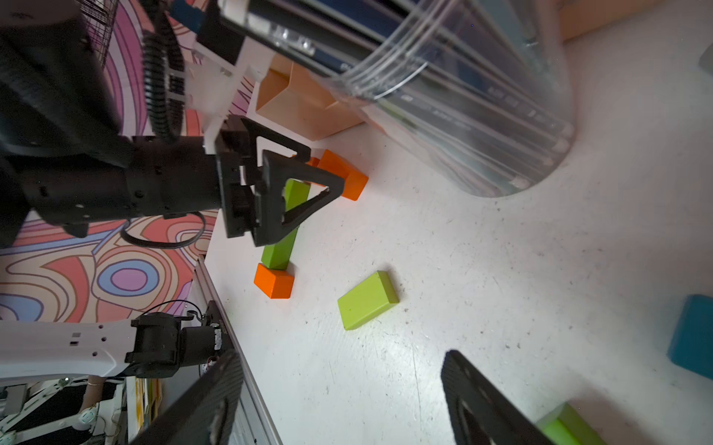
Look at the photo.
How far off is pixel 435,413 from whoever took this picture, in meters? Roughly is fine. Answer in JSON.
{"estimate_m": 0.18}
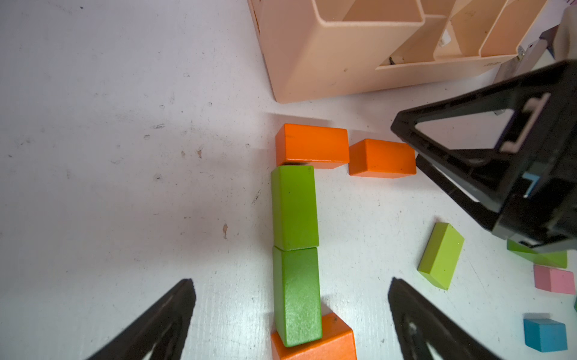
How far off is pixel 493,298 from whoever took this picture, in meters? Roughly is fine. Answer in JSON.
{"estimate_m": 0.25}
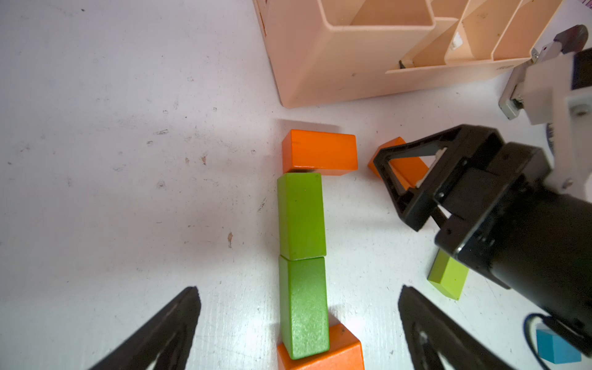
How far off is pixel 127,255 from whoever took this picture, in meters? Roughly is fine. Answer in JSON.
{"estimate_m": 0.14}
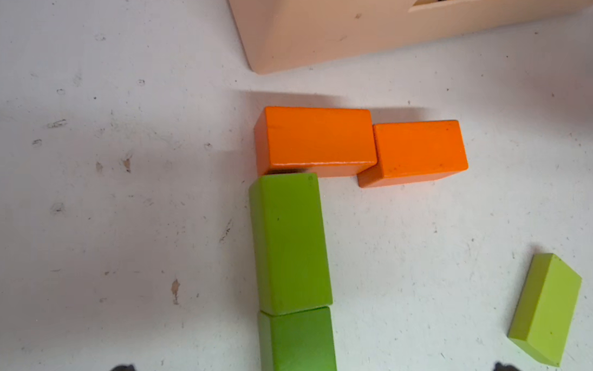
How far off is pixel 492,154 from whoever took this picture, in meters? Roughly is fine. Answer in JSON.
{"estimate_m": 0.25}
